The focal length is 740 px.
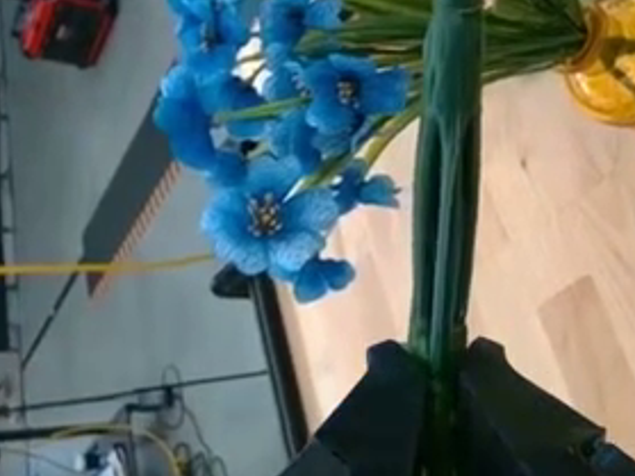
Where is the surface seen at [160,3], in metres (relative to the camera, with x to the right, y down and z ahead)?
(-0.738, -1.112, 3.602)

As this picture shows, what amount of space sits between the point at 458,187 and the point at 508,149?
1.411ft

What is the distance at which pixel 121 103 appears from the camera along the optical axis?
3.947 m

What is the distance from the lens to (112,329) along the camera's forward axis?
3.892 m

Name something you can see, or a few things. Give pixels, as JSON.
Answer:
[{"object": "blooms", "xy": [281, 142]}]

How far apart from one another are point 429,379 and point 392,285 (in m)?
0.517

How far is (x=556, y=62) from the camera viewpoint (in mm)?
302

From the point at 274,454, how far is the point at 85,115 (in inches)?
109.78

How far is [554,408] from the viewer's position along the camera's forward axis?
0.079 metres

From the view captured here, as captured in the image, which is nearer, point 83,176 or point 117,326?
point 117,326

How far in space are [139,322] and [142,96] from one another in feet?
3.596

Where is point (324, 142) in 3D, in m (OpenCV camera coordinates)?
(0.002, -0.028, 0.219)

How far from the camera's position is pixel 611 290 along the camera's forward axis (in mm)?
429

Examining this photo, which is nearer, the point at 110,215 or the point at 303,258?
the point at 303,258

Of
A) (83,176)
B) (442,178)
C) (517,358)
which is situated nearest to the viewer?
(442,178)

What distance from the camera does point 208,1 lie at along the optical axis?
0.866 ft

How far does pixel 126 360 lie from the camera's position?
144.32 inches

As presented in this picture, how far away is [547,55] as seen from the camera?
0.967 ft
